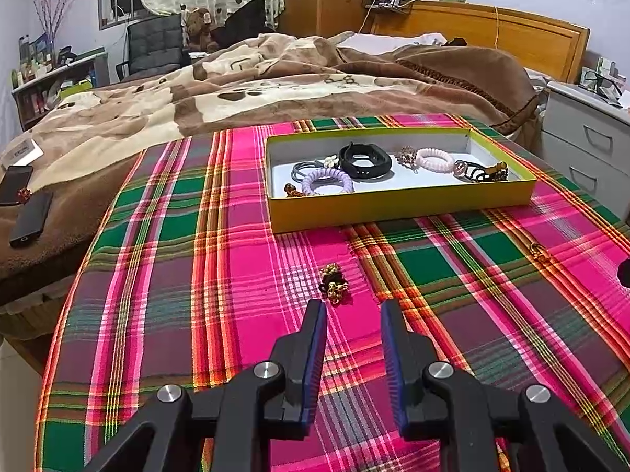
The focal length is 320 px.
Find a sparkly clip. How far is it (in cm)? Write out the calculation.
Location: (332, 285)
Edges: (325, 267), (340, 301)
Span in the image = sqrt((340 - 325)**2 + (301 - 267)**2) = 37 px
Real span ~ 2.6 cm
Distance from the camera = focal length * real span / span in the image = 320 * 2.6 / 37 = 22.5 cm
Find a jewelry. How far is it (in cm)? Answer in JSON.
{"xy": [318, 174], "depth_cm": 33.1}
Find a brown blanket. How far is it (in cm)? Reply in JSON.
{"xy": [271, 78], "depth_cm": 105.6}
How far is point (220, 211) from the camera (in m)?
0.292
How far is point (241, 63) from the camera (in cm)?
118.2
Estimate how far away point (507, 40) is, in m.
1.206
